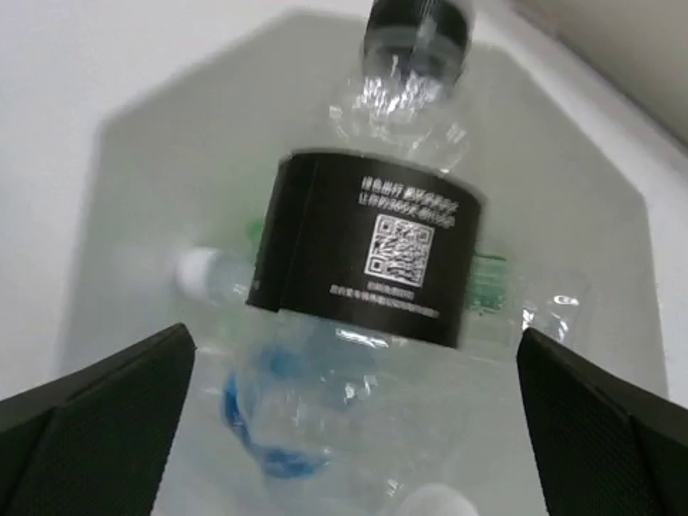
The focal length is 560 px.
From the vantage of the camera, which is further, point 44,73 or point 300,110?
point 44,73

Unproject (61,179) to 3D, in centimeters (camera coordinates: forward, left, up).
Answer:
(47.5, 23.4, 6.5)

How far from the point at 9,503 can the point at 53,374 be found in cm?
39.4

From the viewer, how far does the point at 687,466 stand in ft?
0.212

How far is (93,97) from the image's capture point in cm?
50.1

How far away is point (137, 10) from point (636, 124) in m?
0.519

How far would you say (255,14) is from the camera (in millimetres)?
553

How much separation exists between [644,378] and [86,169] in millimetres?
534

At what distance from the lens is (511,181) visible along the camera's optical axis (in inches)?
10.19

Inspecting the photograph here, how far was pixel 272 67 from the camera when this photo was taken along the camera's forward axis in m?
0.229

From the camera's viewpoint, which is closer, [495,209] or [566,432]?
[566,432]

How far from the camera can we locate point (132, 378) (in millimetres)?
117

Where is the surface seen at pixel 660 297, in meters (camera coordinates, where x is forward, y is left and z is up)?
(0.531, -0.314, -0.039)

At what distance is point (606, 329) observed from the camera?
0.229 meters

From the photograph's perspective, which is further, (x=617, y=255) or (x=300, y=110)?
(x=300, y=110)

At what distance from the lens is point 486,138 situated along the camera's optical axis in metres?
0.254

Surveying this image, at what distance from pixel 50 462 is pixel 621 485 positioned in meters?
0.089
